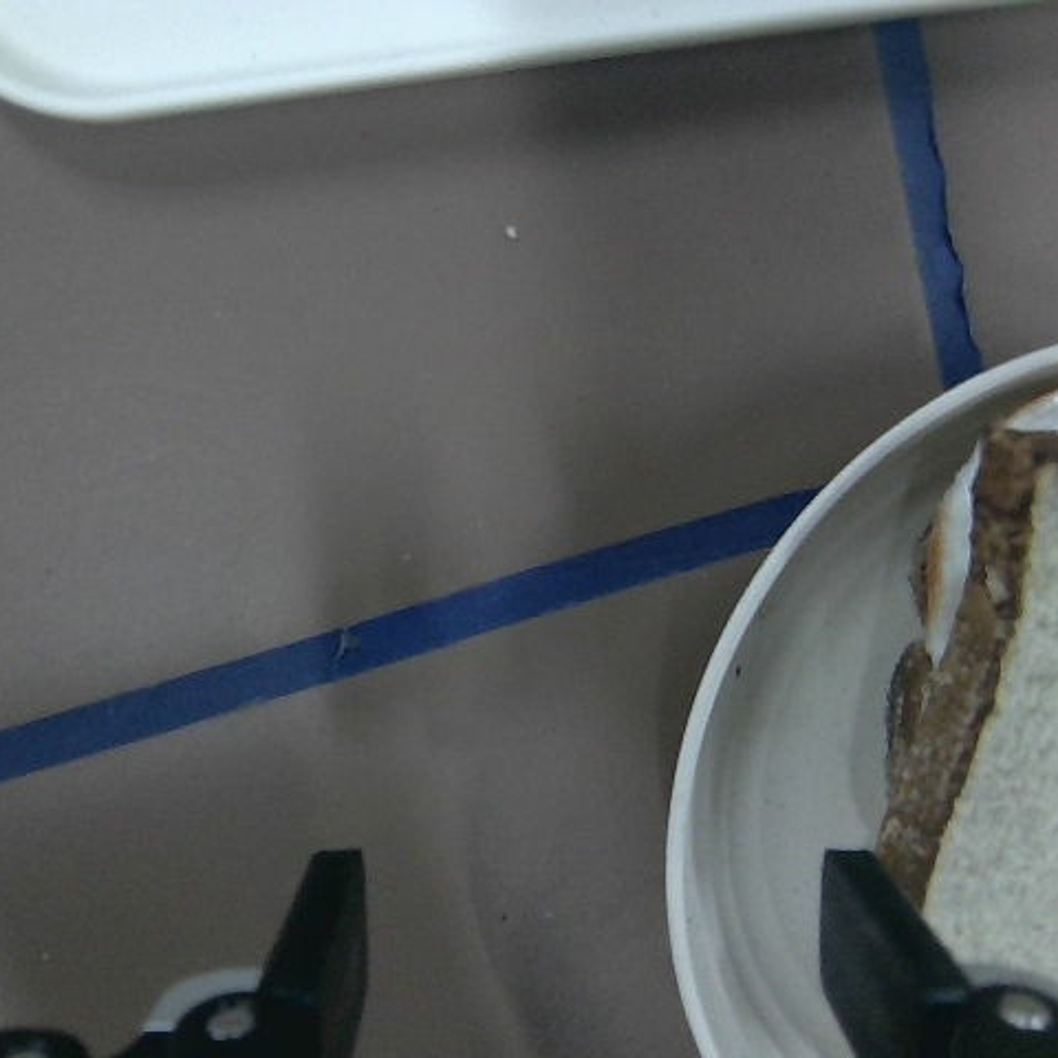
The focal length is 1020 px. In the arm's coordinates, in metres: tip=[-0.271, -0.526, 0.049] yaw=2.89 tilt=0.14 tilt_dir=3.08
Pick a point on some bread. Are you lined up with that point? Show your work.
Bread: at (1043, 832)
Where the gripper would land: (535, 786)
Offset right in the image ≈ 0.085 m
Offset up in the image ≈ 0.001 m
Image right, in the arm's axes = (cos(yaw), sin(yaw)) = (cos(2.89), sin(2.89)) = (-0.969, 0.249)
Image up, in the arm's axes = (-sin(yaw), cos(yaw)) = (-0.249, -0.969)
Move = offset right × image right + offset up × image up = 0.085 × (-0.969, 0.249) + 0.001 × (-0.249, -0.969) = (-0.083, 0.020) m
Goal = tip + move = (-0.271, -0.526) + (-0.083, 0.020) = (-0.354, -0.506) m
Distance to move = √((-0.083)² + 0.020²) = 0.085 m
Lined up (within 0.02 m)? 0.085 ≥ 0.02, so no
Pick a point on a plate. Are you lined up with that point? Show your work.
Plate: at (779, 783)
Where the gripper would land: (535, 786)
Offset right in the image ≈ 0.051 m
Offset up in the image ≈ 0.000 m
Image right, in the arm's axes = (cos(yaw), sin(yaw)) = (cos(2.89), sin(2.89)) = (-0.969, 0.249)
Image up, in the arm's axes = (-sin(yaw), cos(yaw)) = (-0.249, -0.969)
Move = offset right × image right + offset up × image up = 0.051 × (-0.969, 0.249) + 0.000 × (-0.249, -0.969) = (-0.049, 0.013) m
Goal = tip + move = (-0.271, -0.526) + (-0.049, 0.013) = (-0.320, -0.513) m
Distance to move = √((-0.049)² + 0.013²) = 0.051 m
Lined up (within 0.02 m)? 0.051 ≥ 0.02, so no
